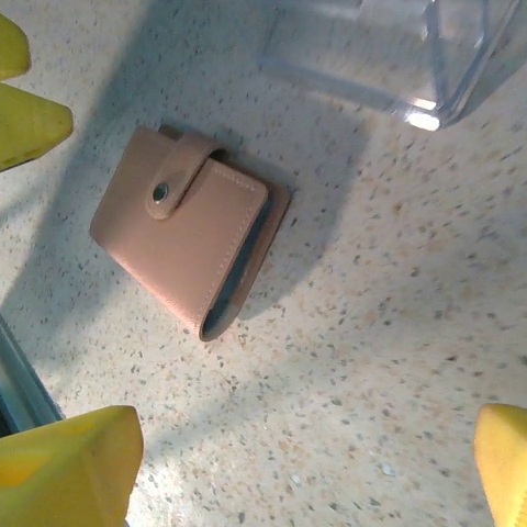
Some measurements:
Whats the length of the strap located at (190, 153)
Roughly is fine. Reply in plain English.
I'd guess 0.05 m.
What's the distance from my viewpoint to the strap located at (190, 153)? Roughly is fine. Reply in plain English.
About 0.20 m from the camera.
